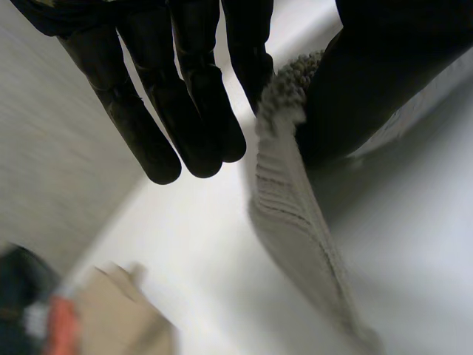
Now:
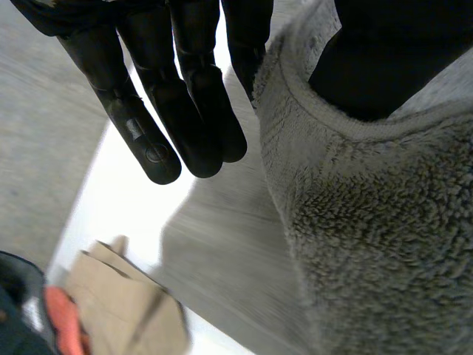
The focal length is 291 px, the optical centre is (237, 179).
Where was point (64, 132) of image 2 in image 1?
[115, 160]
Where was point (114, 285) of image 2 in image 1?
[118, 305]
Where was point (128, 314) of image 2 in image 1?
[123, 338]
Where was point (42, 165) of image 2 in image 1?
[88, 184]
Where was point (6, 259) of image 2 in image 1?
[31, 260]
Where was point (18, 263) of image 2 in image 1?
[38, 267]
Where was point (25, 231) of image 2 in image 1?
[54, 242]
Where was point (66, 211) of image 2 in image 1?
[96, 231]
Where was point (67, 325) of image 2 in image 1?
[62, 336]
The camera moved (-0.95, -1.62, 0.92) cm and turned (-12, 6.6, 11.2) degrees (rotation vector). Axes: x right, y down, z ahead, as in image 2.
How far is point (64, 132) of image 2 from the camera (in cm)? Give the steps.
Same point in image 1: (115, 160)
Lens distortion: small
Corrected for the turn = (115, 160) rotated by (12, -6.6, -11.2) degrees = (61, 125)
Disparity in y = 125 - 132 = -7 px, too small to triangulate
Estimated depth ~ 55.2 cm
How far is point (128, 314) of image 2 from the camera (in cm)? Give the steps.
Same point in image 1: (123, 338)
Lens distortion: small
Corrected for the turn = (123, 338) rotated by (12, -6.6, -11.2) degrees = (122, 292)
Disparity in y = 292 - 314 = -22 px
Pixels from centre = 292 - 179 = 113 px
Depth = (focal length * move down - pixels from centre * move ahead) / disparity = (291 * (-1.62) - 113 * 0.92) / (-22) = (-471.42 - 103.96) / (-22) = -575.38 / (-22) = 26.2 cm
